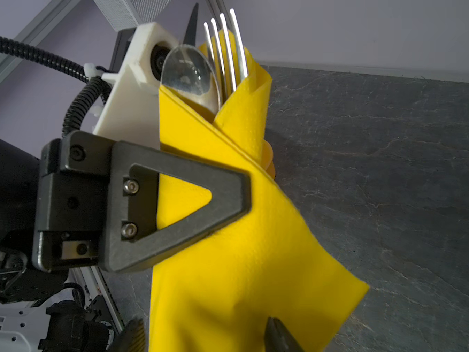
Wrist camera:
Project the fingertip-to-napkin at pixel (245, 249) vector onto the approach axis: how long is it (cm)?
1.3

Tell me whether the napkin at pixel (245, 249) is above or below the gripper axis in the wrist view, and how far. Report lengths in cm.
up by 2.8

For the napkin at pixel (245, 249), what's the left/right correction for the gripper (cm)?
right by 1.8

